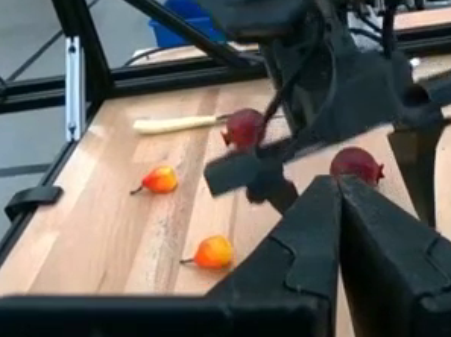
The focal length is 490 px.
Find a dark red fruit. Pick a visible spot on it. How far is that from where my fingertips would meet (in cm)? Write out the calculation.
Where the fingertips would meet: pixel (331, 193), depth ~ 10.9 cm
Dark red fruit: pixel (354, 163), depth ~ 47.5 cm
Forward = object depth - fingertip depth = 47.5 - 10.9 = 36.6 cm
Right of the fingertips ~ 5.8 cm
Down from the fingertips ~ 3.3 cm
Straight-line distance = sqrt(forward**2 + right**2 + down**2) = sqrt(36.6**2 + 5.8**2 + 3.3**2) = 37.2 cm
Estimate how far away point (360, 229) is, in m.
0.080
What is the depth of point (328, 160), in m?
0.547
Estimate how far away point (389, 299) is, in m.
0.067
